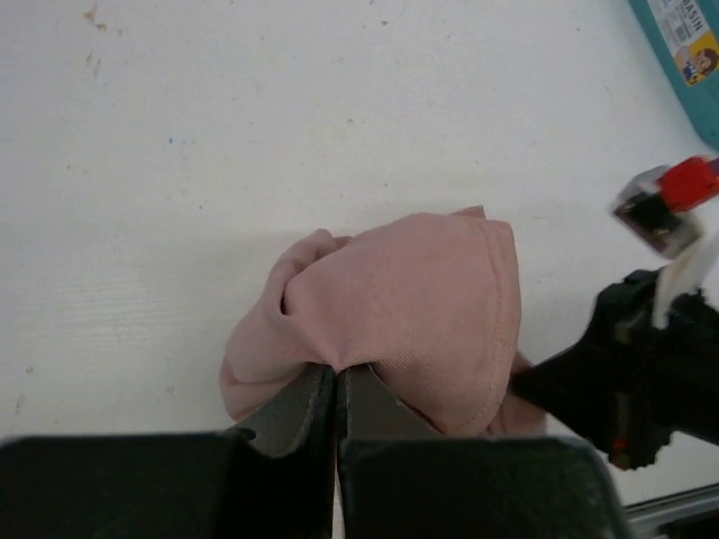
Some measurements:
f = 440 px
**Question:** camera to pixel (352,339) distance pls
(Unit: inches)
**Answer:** About 4.8 in.

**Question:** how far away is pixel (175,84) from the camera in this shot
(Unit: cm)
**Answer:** The depth is 37.5 cm.

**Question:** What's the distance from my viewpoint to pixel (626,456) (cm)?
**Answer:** The camera is 23.3 cm from pixel (626,456).

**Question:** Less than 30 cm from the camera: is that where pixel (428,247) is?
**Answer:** yes

